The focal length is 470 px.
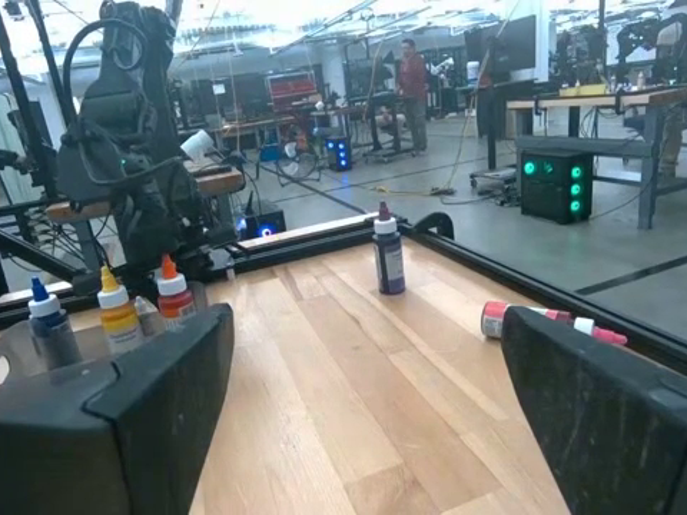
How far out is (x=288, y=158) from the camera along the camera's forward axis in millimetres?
4634

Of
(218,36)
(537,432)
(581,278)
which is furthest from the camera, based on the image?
(218,36)

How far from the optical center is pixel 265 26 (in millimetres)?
4266

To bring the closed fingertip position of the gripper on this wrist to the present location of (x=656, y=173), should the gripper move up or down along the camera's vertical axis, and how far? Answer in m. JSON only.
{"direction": "up", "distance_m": 0.535}

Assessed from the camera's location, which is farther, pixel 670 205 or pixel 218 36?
pixel 218 36

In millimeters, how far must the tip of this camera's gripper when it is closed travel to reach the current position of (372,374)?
343

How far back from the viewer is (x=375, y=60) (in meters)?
4.448

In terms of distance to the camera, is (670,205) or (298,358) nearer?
(298,358)

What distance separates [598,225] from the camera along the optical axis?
3.070 metres

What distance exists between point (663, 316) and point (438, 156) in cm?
302.0

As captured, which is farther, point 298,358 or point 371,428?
point 298,358

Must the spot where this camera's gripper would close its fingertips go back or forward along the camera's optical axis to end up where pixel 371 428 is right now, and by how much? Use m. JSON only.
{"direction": "forward", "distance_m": 0.260}

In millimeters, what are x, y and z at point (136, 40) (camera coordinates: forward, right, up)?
(560, -257, 270)

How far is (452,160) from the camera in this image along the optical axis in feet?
14.890

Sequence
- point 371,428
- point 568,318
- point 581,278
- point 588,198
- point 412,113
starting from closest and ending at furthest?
point 371,428, point 568,318, point 581,278, point 588,198, point 412,113

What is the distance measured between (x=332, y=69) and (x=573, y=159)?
251.3 centimetres

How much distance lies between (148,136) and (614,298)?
2236mm

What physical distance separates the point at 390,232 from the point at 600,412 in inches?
19.90

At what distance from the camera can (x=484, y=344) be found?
1.520 ft

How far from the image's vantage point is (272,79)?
4413mm

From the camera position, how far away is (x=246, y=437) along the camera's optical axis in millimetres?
376

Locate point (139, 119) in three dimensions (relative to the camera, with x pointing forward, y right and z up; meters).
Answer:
(0.492, -0.222, 0.151)

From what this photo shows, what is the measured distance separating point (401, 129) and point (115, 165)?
4.695 meters

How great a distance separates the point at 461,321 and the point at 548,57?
3281mm

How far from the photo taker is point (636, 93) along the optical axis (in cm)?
216.5

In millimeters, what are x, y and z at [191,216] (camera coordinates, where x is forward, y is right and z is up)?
(684, -229, 61)

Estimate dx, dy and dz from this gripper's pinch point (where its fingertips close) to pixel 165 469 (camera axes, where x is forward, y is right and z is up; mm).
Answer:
(-38, -34, -15)
